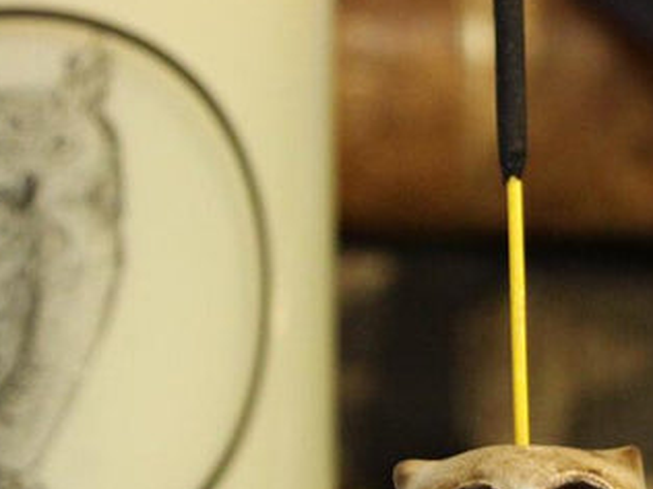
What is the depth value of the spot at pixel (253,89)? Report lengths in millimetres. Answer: ~364 millimetres
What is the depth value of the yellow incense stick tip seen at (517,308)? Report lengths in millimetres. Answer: ~308 millimetres
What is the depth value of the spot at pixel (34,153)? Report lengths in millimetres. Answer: ~349 millimetres
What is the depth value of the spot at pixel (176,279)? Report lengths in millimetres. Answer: ~356 millimetres
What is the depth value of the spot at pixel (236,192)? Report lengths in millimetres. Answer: ~362 millimetres
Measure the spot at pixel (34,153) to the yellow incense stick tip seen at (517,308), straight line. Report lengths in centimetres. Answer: ~6.9 centimetres
